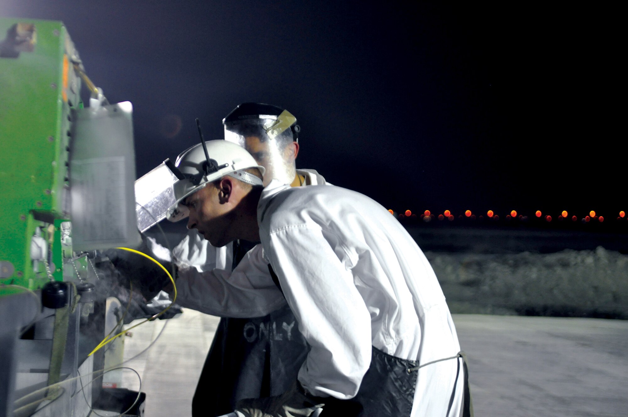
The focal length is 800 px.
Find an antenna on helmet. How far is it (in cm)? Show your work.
Position in the image: (209, 161)
Opposite edges: (196, 118), (213, 171)
Apparent size = sqrt((213 - 196)^2 + (171 - 118)^2) = 56 px
Physical size: about 15.9 cm
Distance = focal length * physical size / apparent size = 800 * 15.9 / 56 = 227.1 cm
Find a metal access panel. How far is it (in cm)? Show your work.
Position in the image: (103, 177)
Opposite edges: (103, 106), (103, 248)
Apparent size = 248 - 106 = 142 px
Physical size: about 31.9 cm
Distance = focal length * physical size / apparent size = 800 * 31.9 / 142 = 179.7 cm
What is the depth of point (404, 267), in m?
1.950
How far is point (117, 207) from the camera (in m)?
1.797
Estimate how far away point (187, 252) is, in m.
3.439
